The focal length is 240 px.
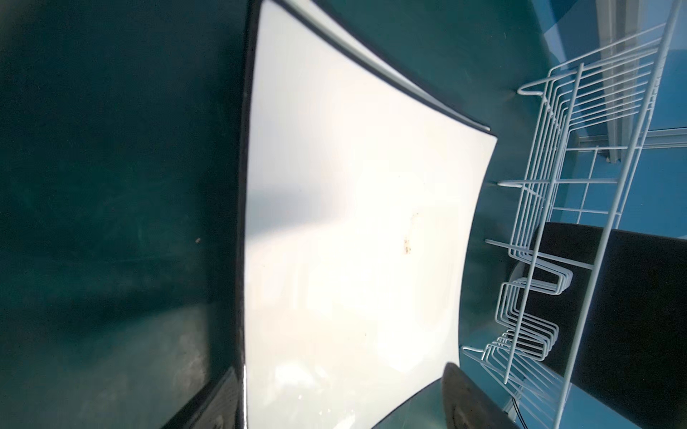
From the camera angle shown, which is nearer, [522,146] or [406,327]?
[406,327]

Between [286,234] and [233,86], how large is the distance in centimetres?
6.6

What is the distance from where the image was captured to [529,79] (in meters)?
0.315

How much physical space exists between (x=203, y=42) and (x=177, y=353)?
0.123m

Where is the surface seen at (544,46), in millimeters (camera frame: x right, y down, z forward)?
(276, -242, 323)

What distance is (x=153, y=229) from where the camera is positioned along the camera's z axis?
9.6 centimetres

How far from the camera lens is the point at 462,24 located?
199mm

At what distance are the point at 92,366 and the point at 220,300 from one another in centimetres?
4.8

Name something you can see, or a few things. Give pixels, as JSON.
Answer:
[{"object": "black square plate", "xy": [632, 297]}, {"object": "white wire dish rack", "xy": [535, 286]}]

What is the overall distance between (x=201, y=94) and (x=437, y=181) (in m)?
0.170

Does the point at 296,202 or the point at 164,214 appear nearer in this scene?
the point at 164,214

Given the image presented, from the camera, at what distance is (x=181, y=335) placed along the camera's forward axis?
0.109 metres

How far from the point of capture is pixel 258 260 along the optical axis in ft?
0.387

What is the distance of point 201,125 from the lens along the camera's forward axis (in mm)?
100

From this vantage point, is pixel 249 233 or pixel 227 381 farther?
pixel 249 233

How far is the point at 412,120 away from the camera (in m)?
0.167

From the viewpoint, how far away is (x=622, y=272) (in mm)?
305

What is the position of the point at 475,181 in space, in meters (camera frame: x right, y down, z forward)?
(0.144, -0.056, 0.251)
